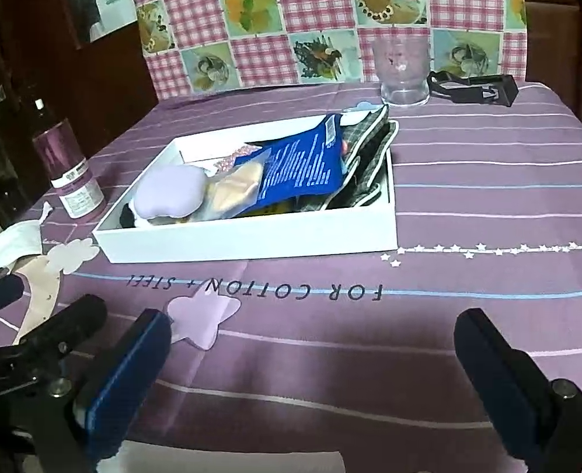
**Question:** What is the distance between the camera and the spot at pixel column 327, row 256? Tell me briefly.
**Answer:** Estimated at 10.5 inches.

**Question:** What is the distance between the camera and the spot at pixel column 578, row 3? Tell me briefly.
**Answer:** Estimated at 13.7 inches.

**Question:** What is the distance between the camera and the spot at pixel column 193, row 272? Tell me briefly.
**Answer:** Estimated at 11.3 inches.

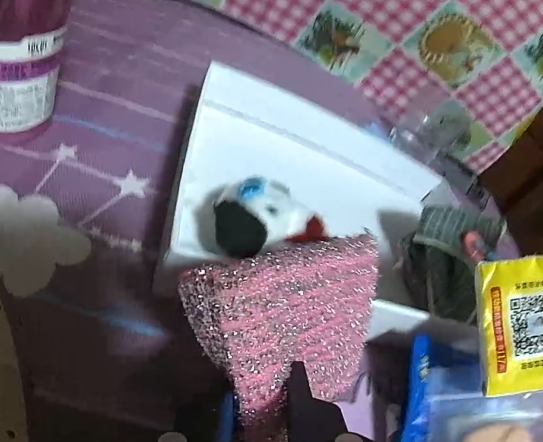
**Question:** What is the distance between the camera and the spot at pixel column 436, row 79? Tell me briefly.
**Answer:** Estimated at 20.0 inches.

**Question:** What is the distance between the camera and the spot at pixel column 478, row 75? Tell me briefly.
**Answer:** Estimated at 18.6 inches.

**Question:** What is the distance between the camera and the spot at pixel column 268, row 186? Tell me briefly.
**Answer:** Estimated at 7.7 inches.

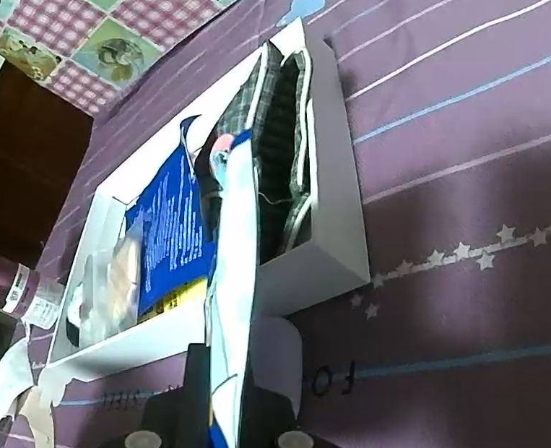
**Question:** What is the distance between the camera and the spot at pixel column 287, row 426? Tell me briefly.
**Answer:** Estimated at 3.4 inches.

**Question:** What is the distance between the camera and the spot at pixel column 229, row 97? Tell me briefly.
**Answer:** Estimated at 13.2 inches.

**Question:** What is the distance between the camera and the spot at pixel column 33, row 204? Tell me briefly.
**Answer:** Estimated at 45.3 inches.

